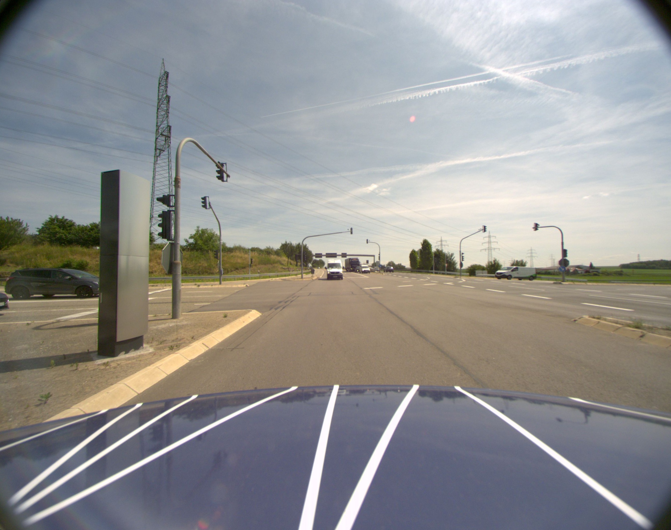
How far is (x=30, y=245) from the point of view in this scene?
97.7 feet

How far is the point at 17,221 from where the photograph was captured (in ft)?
90.4

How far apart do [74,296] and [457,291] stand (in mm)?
22379

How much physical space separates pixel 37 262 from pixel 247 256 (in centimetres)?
2426

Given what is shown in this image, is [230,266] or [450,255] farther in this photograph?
[450,255]

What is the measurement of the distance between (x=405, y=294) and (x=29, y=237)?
143 feet

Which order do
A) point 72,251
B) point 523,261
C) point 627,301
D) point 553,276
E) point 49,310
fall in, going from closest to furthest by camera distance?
point 49,310, point 627,301, point 72,251, point 553,276, point 523,261

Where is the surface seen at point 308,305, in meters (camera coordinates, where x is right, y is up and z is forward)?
(-1.27, -1.67, 10.40)

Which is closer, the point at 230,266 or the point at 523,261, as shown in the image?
the point at 230,266

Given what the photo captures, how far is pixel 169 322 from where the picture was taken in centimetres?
688

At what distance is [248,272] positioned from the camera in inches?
1508

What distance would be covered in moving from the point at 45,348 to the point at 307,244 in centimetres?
6191

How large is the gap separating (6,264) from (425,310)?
45490mm

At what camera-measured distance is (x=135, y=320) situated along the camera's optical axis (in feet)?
13.1

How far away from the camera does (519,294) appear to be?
13.4 m

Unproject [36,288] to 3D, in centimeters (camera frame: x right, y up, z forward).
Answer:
(-1608, -114, 1260)

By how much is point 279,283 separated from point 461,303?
18928 mm

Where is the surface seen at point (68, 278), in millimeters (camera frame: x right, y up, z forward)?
(-15750, -633, 13822)

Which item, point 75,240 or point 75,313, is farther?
point 75,240

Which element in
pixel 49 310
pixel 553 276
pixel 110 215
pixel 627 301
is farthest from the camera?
pixel 553 276

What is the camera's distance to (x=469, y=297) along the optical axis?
12.0m

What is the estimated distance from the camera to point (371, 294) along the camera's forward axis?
1381 centimetres

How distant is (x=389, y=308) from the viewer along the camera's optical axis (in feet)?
30.1
